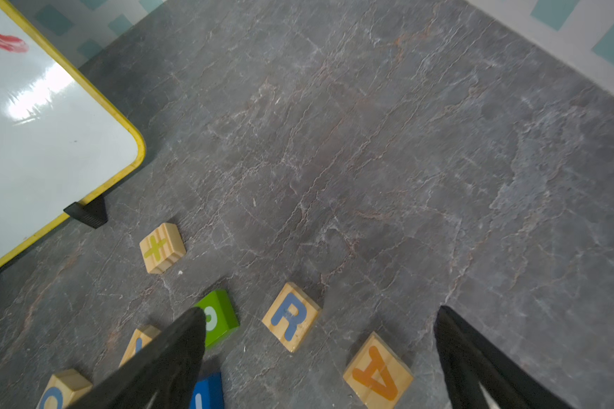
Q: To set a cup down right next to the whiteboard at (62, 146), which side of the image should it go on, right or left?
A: left
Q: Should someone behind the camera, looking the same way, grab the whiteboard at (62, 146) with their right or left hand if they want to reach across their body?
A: right
